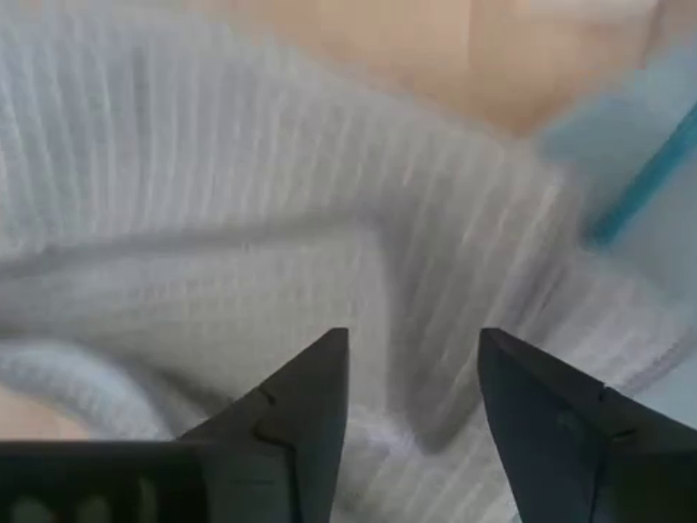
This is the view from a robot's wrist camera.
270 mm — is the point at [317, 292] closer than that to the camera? Yes.
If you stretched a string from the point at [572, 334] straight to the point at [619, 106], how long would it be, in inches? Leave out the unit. 2.4
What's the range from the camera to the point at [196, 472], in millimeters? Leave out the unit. 36
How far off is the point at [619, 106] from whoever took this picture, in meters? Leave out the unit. 0.118
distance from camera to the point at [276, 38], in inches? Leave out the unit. 5.6
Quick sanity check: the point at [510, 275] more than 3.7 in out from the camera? Yes.
